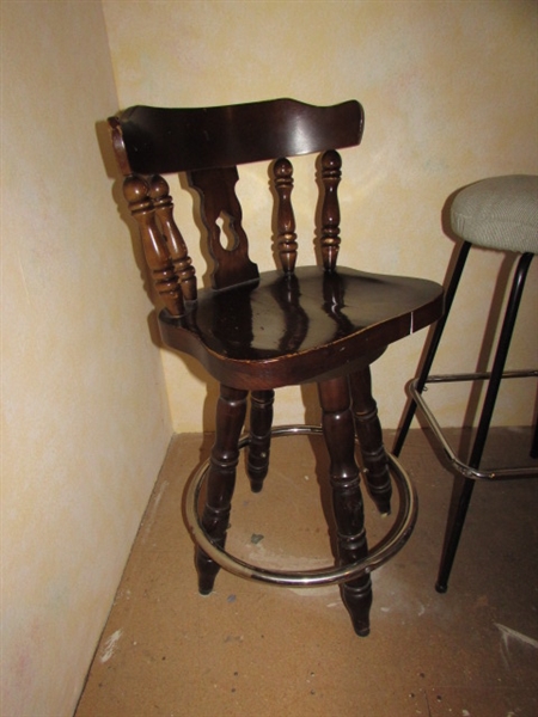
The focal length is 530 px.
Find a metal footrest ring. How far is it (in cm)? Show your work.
Pixel: (317, 574)
Opposite edges: (193, 533), (413, 526)
Apparent size = √((413 − 193)² + (533 − 526)²) = 220 px
Actual size ≈ 38.2 cm
Depth = focal length × actual size / apparent size = 530 × 38.2 / 220 = 92.0 cm
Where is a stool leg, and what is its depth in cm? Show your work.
Pixel: (483, 428)
Opposite edges: (438, 590), (526, 253)
Apparent size = √((526 − 438)² + (590 − 253)²) = 348 px
Actual size ≈ 68.5 cm
Depth = focal length × actual size / apparent size = 530 × 68.5 / 348 = 104.3 cm
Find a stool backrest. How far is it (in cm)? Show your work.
Pixel: (219, 178)
Opposite edges: (133, 214), (362, 126)
Apparent size = √((362 − 133)² + (214 − 126)²) = 245 px
Actual size ≈ 46.8 cm
Depth = focal length × actual size / apparent size = 530 × 46.8 / 245 = 101.2 cm
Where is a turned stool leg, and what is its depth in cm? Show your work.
Pixel: (347, 495)
Opposite edges: (332, 380), (361, 636)
Apparent size = √((361 − 332)² + (636 − 380)²) = 258 px
Actual size ≈ 44.4 cm
Depth = focal length × actual size / apparent size = 530 × 44.4 / 258 = 91.2 cm
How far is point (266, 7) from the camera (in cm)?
117.5
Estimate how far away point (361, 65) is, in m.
1.220
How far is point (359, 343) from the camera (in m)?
0.805
